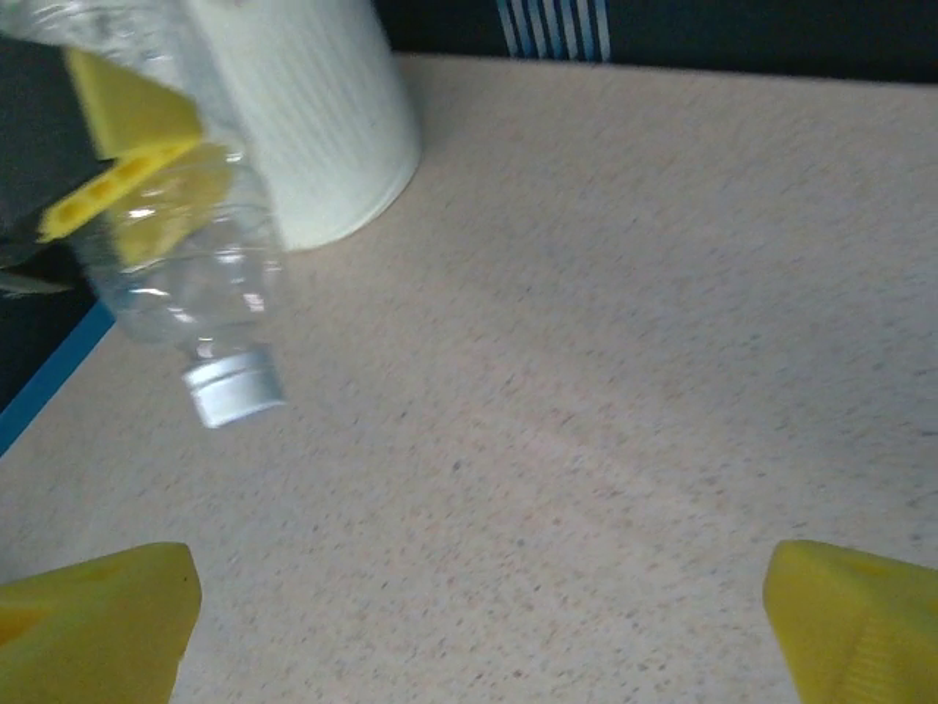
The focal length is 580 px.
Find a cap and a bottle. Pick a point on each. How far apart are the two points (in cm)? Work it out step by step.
Cap: at (236, 387), depth ≈ 21.0 cm
Bottle: at (181, 257), depth ≈ 20.7 cm
Gap in the image plane ≈ 5.1 cm
Depth gap = 21.0 − 20.7 = 0.3 cm
Total distance = √(gap in the image plane² + depth gap²) = √(5.1² + 0.3²) = 5.1 cm
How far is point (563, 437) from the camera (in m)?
0.392
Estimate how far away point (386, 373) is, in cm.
46.8
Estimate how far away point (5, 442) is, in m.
0.590
